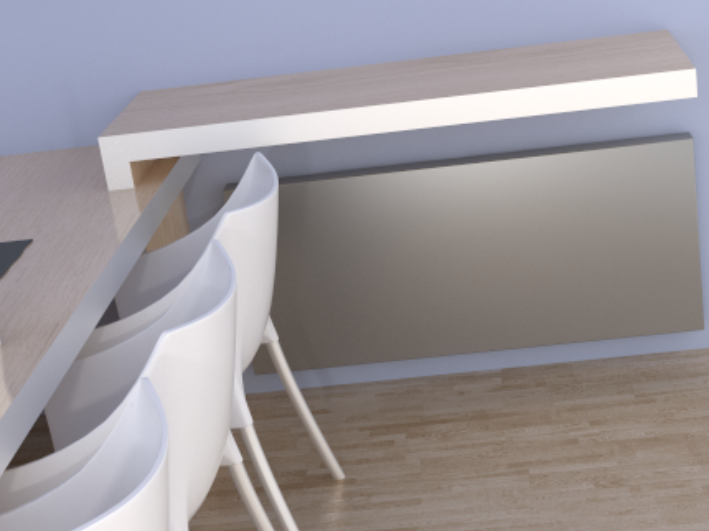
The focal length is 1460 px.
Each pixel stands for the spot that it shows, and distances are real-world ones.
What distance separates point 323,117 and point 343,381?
0.95 meters

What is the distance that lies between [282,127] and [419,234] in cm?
60

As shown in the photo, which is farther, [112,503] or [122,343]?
[122,343]

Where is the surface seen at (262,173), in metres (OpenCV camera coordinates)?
(-0.19, -0.19, 3.06)

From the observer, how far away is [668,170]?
3.54m

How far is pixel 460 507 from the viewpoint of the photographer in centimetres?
316

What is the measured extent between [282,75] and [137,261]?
68 cm

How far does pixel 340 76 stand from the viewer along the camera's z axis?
3.50 metres

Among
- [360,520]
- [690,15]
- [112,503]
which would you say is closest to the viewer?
[112,503]

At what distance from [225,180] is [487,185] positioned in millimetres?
665

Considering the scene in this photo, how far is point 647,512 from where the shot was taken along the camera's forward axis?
9.92 feet

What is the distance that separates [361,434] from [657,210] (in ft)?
2.99

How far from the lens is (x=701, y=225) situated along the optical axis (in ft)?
12.0

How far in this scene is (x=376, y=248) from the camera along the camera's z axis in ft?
12.0

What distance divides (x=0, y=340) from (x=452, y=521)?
1.12 m

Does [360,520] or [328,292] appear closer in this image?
[360,520]

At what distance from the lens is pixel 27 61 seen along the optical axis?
365 cm

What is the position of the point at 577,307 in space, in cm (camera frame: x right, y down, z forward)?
(56, 11, 368)

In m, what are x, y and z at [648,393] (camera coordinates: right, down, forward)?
(0.72, 0.31, 3.56)

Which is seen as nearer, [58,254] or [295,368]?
[58,254]

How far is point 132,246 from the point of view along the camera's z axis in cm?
295

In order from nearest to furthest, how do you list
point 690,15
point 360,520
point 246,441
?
point 246,441 < point 360,520 < point 690,15

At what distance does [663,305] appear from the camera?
12.0 feet
